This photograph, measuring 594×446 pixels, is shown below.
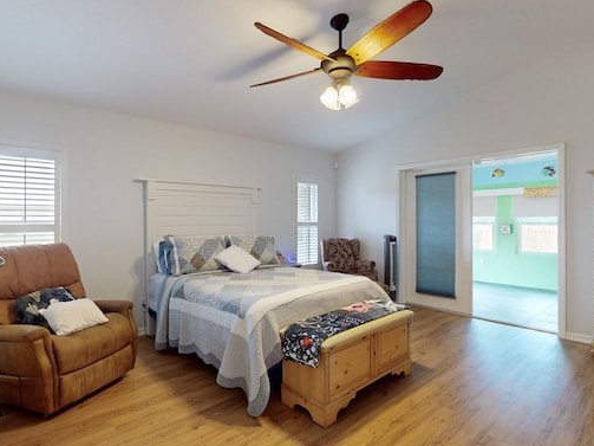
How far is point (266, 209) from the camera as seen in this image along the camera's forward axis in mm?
5052

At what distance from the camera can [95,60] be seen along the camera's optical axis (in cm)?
284

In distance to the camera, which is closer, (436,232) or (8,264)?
(8,264)

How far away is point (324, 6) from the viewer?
8.02ft

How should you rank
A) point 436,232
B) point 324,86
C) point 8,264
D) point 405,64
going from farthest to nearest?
point 436,232, point 324,86, point 8,264, point 405,64

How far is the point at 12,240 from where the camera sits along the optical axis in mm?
3305

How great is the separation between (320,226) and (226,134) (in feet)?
7.11

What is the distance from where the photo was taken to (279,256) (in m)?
4.46

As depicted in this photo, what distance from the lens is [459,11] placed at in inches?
104

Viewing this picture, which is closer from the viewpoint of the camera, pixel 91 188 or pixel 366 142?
pixel 91 188

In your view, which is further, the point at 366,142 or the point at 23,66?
the point at 366,142

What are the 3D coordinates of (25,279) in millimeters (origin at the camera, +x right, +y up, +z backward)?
(-2157, -447, -2901)

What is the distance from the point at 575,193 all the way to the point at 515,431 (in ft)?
8.71

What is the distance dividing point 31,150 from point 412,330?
4.35m

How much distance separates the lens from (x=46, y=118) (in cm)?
342

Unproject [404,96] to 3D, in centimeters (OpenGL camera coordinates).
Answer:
(132, 154, -404)

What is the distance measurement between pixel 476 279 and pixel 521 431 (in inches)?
224

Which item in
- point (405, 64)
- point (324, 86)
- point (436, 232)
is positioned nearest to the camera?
point (405, 64)

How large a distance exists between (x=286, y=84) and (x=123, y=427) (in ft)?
10.4

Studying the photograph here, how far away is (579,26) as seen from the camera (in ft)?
9.69

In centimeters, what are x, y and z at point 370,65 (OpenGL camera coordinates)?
(51, 109, -232)

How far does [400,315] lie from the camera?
8.98 ft

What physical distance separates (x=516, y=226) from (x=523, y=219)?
19 centimetres
